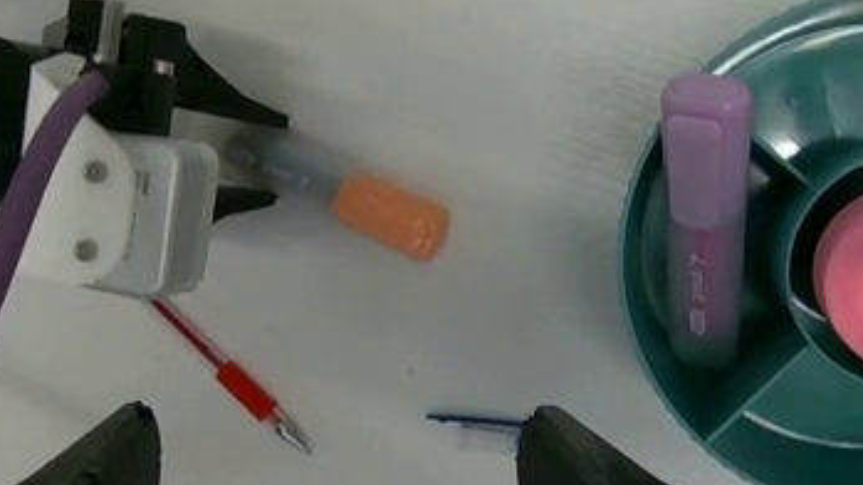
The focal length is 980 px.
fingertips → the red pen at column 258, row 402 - 28.8 centimeters
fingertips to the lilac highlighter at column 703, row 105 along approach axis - 12.0 centimeters
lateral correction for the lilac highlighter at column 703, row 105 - Right
